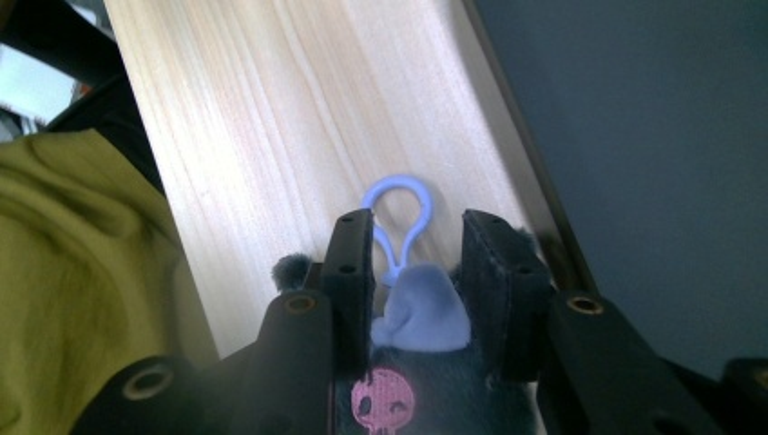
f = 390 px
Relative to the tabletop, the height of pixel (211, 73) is 0cm.
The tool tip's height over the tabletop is 4cm.
